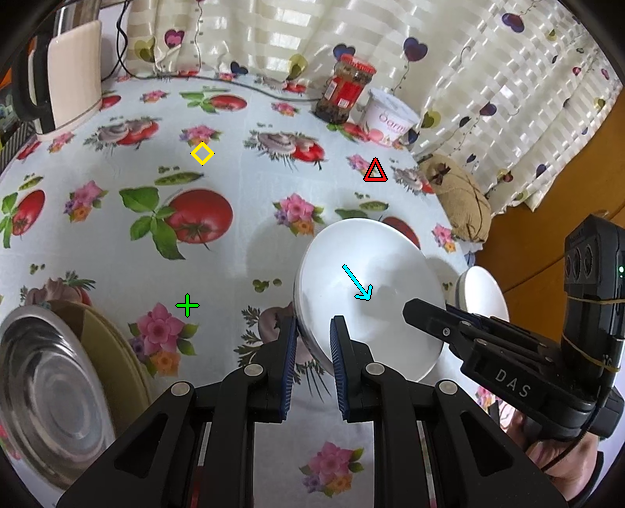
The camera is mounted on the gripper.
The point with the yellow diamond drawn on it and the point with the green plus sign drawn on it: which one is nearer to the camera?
The point with the green plus sign drawn on it.
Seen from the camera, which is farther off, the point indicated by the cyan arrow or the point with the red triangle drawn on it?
The point with the red triangle drawn on it.
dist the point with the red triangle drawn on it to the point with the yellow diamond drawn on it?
About 0.266 m.
